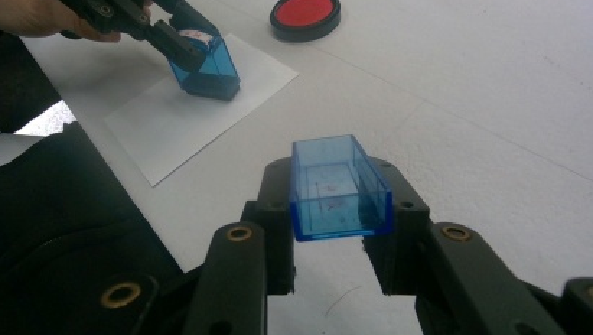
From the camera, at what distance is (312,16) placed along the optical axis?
292mm

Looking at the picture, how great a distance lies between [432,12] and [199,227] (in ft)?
0.890

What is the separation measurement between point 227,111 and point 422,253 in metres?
0.215

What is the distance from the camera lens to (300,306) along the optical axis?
0.167 meters

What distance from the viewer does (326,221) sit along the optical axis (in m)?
0.078

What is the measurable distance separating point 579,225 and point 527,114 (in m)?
0.079

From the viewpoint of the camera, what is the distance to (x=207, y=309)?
51 mm

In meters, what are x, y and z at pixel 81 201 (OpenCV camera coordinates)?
(-0.161, 0.025, 0.234)

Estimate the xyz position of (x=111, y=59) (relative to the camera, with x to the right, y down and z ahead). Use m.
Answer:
(-0.197, -0.115, 0.334)

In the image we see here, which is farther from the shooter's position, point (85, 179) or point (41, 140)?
point (41, 140)

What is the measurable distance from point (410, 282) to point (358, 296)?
0.095 m

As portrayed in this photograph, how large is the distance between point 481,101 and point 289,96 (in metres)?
0.142

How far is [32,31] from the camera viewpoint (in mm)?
251

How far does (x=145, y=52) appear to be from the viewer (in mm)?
331

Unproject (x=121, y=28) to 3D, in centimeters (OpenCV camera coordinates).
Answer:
(-12.0, -9.6, 21.4)

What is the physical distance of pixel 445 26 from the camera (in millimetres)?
269

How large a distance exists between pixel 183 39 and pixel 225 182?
0.108 m

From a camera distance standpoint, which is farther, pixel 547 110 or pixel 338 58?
pixel 338 58

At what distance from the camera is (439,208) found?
0.597 feet

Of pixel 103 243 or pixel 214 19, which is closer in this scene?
pixel 103 243

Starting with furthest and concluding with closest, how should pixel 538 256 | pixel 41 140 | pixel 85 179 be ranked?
pixel 41 140, pixel 85 179, pixel 538 256

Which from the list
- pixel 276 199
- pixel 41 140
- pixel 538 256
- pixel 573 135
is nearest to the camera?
pixel 276 199

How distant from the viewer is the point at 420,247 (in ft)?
0.243
